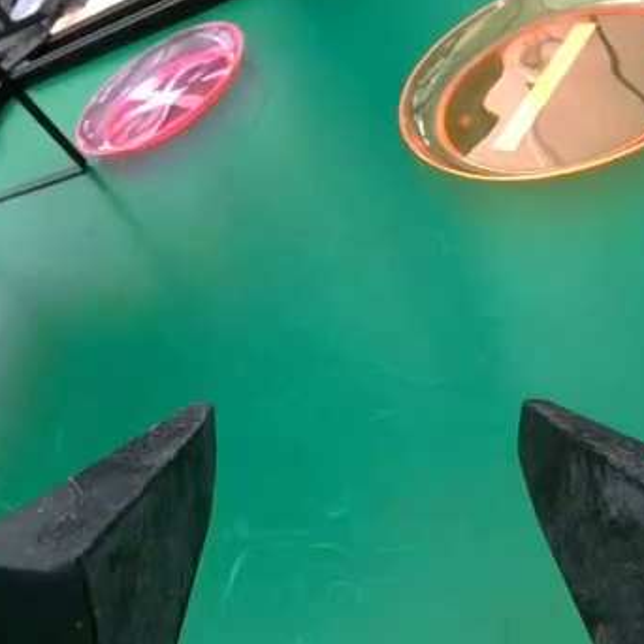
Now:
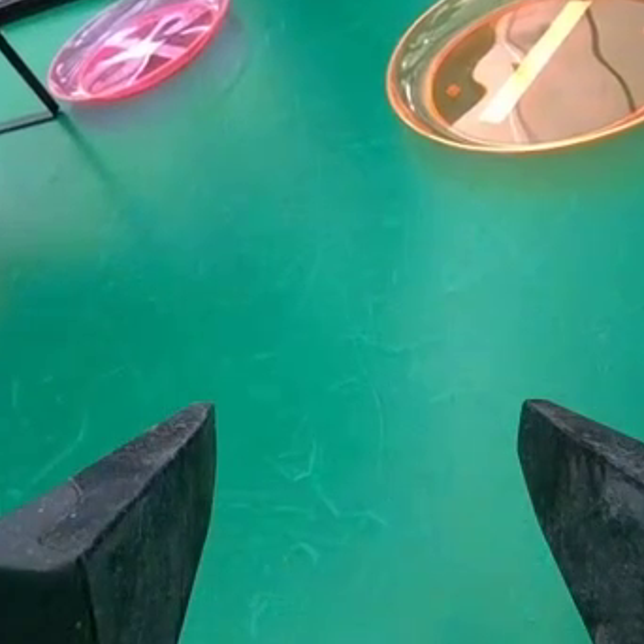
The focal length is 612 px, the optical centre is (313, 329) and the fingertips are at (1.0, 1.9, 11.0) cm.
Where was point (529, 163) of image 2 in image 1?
[549, 188]
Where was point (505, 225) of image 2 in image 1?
[528, 251]
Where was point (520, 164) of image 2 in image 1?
[540, 190]
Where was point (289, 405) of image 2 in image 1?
[322, 443]
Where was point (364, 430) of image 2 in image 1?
[397, 465]
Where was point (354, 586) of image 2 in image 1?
[394, 622]
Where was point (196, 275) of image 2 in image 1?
[226, 316]
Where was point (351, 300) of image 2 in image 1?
[378, 334]
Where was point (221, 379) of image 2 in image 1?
[254, 420]
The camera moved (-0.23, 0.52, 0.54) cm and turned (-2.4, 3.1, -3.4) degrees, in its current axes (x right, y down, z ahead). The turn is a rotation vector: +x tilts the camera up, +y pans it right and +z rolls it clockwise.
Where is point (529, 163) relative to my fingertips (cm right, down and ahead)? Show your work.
In image 1: (549, 188)
Lens distortion: small
With the camera's turn undone = (549, 188) rotated by (2.4, -3.1, 3.4) degrees = (522, 177)
Shift in y = 177 - 163 = 14 px
Pixels from centre = 177 - 329 = -152 px
Depth = (focal length · move down - pixels from centre · move ahead) / shift = (612 · 0.52 - (-152) · 0.54) / 14 = (318.24 - (-82.08)) / 14 = 400.32 / 14 = 28.6 cm
Right of the camera = (x - centre x) · depth / focal length = (529 - 313) · 28.6 / 612 = 10.1 cm
Down from the camera = (y - centre y) · depth / focal length = (163 - 329) · 28.6 / 612 = -7.8 cm
Offset = (right, down, depth) - fingertips = (10.1, -7.8, 28.6) - (1.0, 1.9, 11.0) = (9.1, -9.7, 17.6) cm
Between the fingers? no
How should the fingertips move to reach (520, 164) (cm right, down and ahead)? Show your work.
In image 1: (540, 190)
Lens distortion: small
With the camera's turn undone = (540, 190) rotated by (2.4, -3.1, 3.4) degrees = (514, 178)
Shift in y = 178 - 164 = 14 px
Pixels from centre = 178 - 329 = -151 px
Depth = (focal length · move down - pixels from centre · move ahead) / shift = (612 · 0.52 - (-151) · 0.54) / 14 = (318.24 - (-81.54)) / 14 = 399.78 / 14 = 28.6 cm
Right of the camera = (x - centre x) · depth / focal length = (520 - 313) · 28.6 / 612 = 9.7 cm
Down from the camera = (y - centre y) · depth / focal length = (164 - 329) · 28.6 / 612 = -7.7 cm
Offset = (right, down, depth) - fingertips = (9.7, -7.7, 28.6) - (1.0, 1.9, 11.0) = (8.7, -9.6, 17.6) cm
Between the fingers? no
